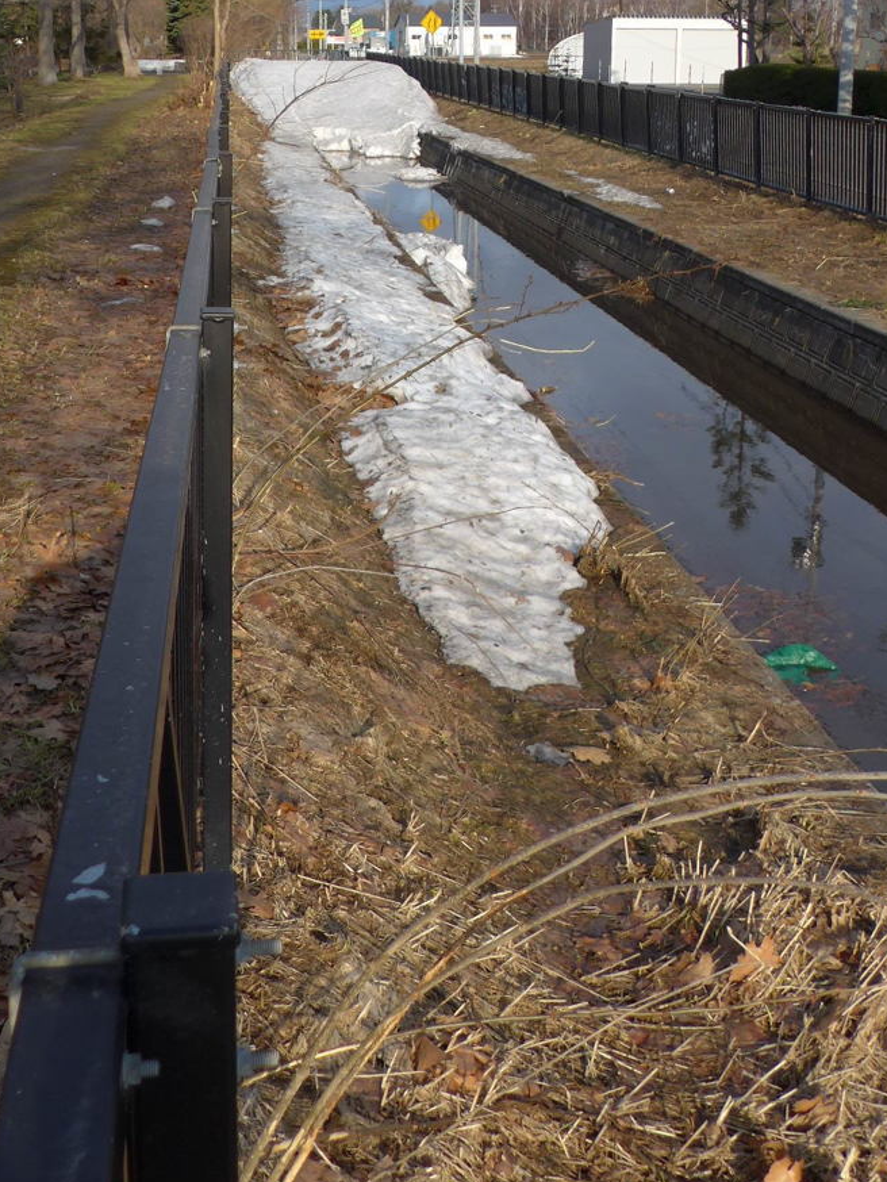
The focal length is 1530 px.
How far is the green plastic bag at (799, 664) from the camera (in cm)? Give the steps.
Opposite edges: (762, 654), (836, 670)
True size: about 36.5 cm
Apparent size = sqrt((836 - 762)^2 + (670 - 654)^2) = 76 px
Depth = focal length * true size / apparent size = 1530 * 36.5 / 76 = 734.8 cm
